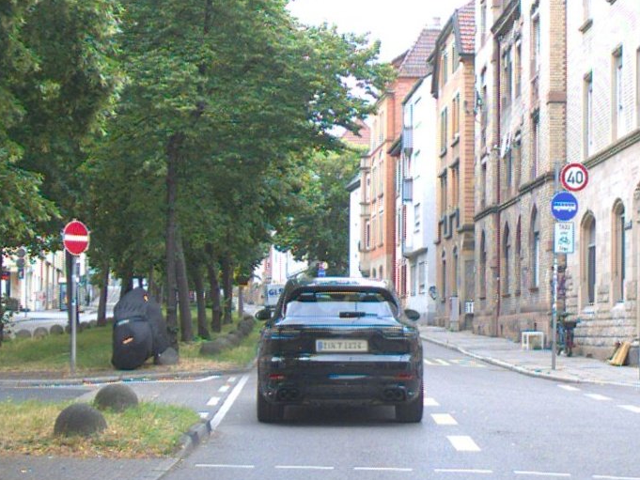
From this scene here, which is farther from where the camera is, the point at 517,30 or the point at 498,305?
the point at 498,305

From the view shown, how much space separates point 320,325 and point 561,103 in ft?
95.4

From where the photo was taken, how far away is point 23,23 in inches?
478

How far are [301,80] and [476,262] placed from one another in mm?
36680

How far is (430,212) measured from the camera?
3077 inches

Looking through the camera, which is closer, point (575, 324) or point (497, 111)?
point (575, 324)

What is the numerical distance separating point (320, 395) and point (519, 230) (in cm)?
3609

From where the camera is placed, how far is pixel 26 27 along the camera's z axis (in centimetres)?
1236

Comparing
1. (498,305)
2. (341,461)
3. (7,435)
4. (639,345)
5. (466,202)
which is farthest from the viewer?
(466,202)

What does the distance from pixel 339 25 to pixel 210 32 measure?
9.48ft

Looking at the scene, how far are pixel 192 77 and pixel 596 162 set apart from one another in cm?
1327

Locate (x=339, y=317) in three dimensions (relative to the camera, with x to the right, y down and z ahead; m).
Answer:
(0.22, 0.82, 16.98)

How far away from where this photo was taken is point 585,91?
1553 inches

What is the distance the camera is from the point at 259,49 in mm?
29885

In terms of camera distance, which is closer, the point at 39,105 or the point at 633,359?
the point at 39,105

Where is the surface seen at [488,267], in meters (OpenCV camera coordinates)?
(6.66, 1.02, 59.78)

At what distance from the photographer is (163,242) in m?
36.5

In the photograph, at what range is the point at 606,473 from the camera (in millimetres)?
13179

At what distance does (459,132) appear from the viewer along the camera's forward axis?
67654 mm

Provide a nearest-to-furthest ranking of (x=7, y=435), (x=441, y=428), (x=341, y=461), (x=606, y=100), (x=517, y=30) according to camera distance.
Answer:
(x=341, y=461)
(x=7, y=435)
(x=441, y=428)
(x=606, y=100)
(x=517, y=30)

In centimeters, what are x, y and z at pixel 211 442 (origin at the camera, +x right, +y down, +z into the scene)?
(-108, 194, 1524)

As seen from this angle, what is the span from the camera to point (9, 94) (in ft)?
42.3

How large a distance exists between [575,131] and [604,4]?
4540 millimetres
